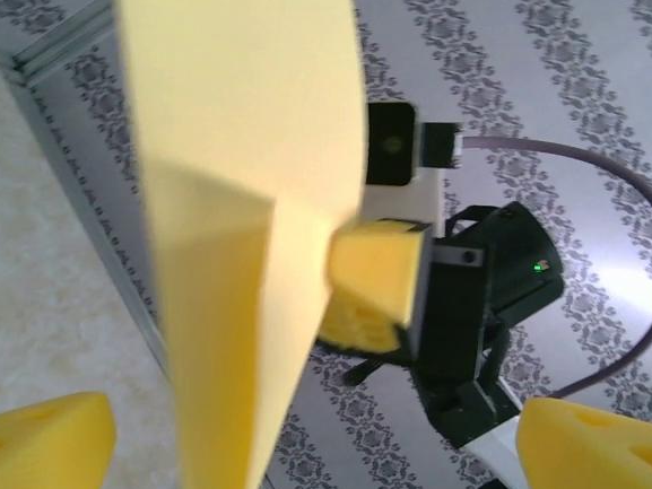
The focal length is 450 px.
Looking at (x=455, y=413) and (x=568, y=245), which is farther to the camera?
(x=568, y=245)

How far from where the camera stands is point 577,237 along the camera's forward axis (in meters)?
0.703

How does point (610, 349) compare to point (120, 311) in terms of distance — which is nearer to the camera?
point (120, 311)

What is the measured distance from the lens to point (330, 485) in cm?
77.2

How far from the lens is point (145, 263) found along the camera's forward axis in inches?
29.55

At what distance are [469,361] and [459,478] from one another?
670 millimetres

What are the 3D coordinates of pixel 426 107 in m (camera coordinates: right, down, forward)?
(0.156, -0.212, 0.700)

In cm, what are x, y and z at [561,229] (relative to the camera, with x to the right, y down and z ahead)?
(36.8, -2.3, 70.4)

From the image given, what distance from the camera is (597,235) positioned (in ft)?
2.301

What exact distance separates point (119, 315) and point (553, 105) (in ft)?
2.338

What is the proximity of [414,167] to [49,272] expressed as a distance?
0.497 meters

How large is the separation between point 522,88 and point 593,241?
261 millimetres

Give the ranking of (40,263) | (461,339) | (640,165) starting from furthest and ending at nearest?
(640,165), (40,263), (461,339)

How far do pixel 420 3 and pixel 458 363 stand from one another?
2.123 ft

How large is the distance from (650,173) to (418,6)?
43.2 cm

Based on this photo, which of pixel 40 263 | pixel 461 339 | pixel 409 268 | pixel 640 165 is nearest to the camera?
pixel 409 268

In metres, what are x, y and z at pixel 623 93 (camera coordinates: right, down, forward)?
(0.444, -0.226, 0.676)

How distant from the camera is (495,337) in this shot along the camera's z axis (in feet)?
0.977

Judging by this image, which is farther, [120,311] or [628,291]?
[628,291]

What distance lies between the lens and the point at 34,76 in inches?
28.71

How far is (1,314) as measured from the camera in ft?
1.437

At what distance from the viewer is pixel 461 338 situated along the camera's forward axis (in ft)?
0.674

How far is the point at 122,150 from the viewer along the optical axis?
0.743 m
